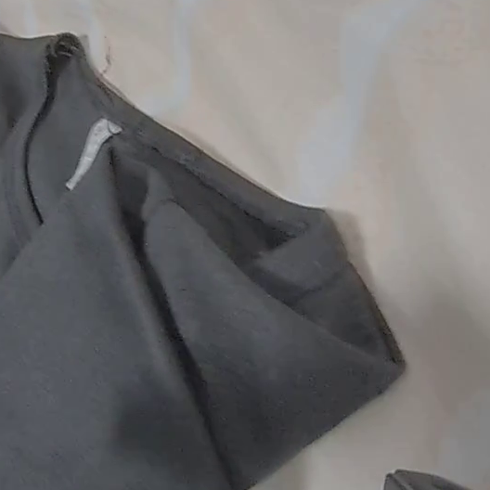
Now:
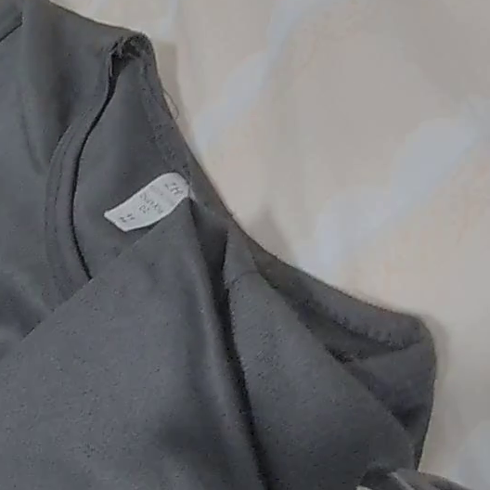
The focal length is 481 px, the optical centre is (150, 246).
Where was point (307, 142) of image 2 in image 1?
[452, 229]
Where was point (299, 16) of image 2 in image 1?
[379, 43]
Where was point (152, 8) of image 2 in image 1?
[156, 67]
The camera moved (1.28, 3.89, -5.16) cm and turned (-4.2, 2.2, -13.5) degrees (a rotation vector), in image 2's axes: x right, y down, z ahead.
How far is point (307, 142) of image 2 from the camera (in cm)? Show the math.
Match in image 1: (452, 229)
Lens distortion: too large to triangulate
Depth ≈ 15.2 cm
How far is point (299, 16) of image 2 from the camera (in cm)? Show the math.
Match in image 1: (379, 43)
Lens distortion: too large to triangulate
Depth ≈ 16.5 cm
